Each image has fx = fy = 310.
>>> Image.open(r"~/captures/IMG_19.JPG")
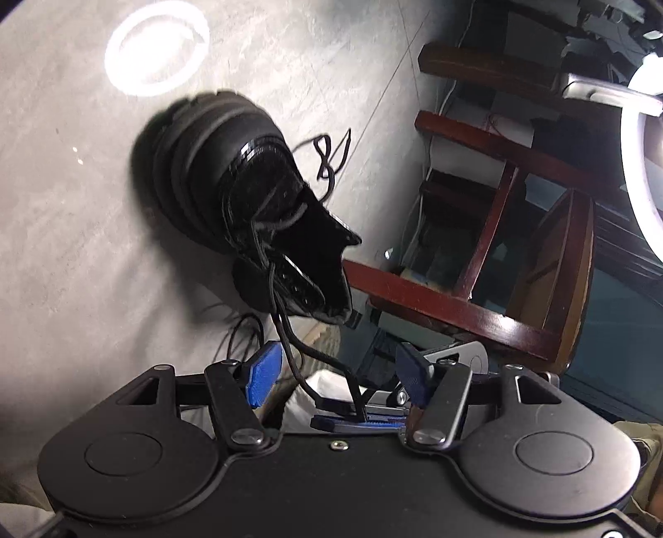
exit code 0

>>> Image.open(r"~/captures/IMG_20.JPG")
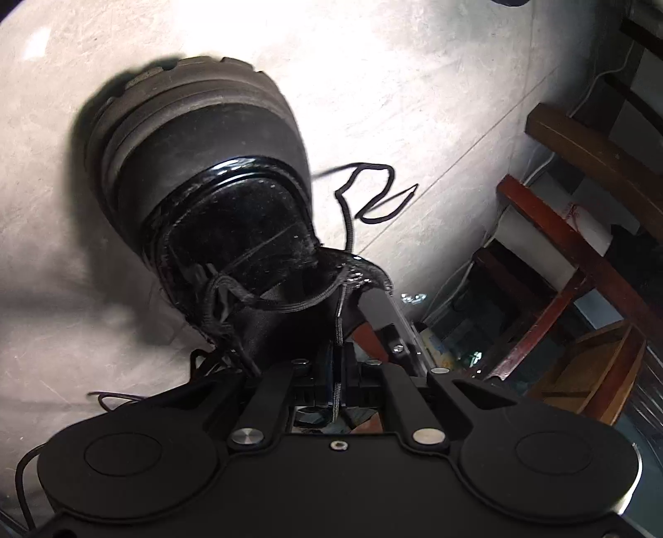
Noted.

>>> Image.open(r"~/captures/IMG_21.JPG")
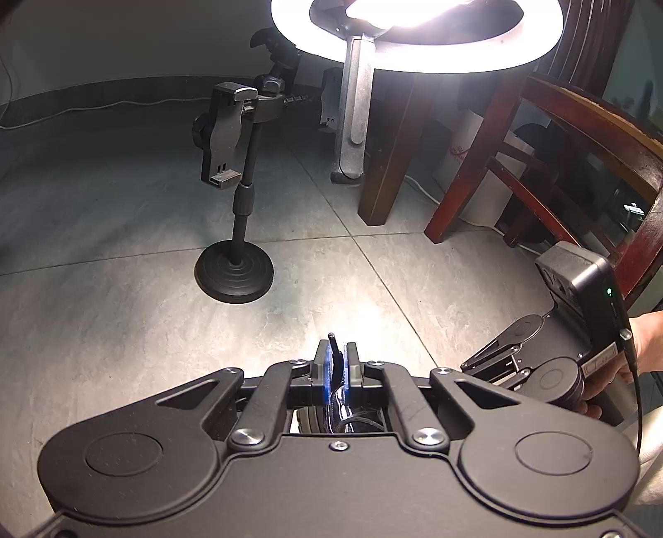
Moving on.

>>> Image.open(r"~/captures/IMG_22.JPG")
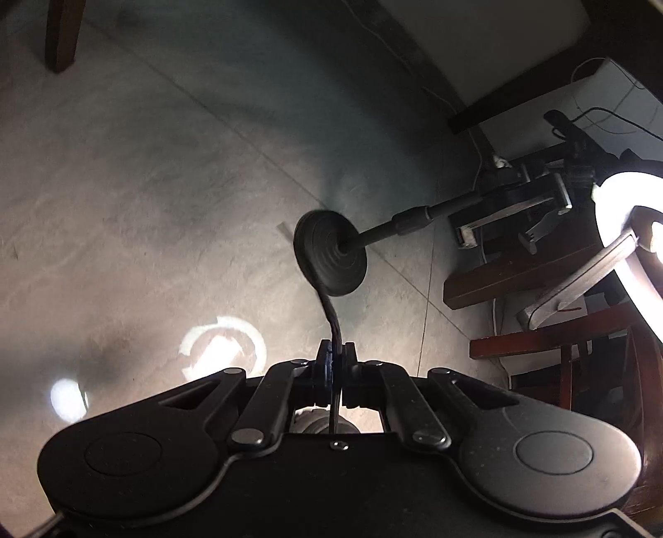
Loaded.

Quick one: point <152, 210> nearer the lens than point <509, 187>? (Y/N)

N

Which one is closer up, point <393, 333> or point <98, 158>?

point <98, 158>

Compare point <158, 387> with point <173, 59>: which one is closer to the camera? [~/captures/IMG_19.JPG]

point <158, 387>

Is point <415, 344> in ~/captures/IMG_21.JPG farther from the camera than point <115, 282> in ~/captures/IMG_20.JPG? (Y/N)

Y

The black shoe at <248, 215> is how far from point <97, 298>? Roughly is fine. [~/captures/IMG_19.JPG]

12 centimeters

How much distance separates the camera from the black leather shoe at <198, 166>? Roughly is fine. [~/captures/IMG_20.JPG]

8 centimeters

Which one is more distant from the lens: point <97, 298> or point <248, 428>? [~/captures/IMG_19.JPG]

point <97, 298>

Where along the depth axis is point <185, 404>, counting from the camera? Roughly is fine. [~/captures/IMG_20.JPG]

7 centimeters

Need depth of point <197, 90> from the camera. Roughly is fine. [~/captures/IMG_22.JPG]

31 centimeters

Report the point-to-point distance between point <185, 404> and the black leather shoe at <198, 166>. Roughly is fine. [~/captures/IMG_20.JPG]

7 centimeters

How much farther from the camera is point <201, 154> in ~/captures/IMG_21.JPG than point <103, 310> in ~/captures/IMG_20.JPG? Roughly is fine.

47 centimeters

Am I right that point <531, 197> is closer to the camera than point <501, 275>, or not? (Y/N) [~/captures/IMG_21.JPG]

Y

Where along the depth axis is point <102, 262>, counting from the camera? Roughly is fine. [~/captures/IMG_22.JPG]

21 centimeters

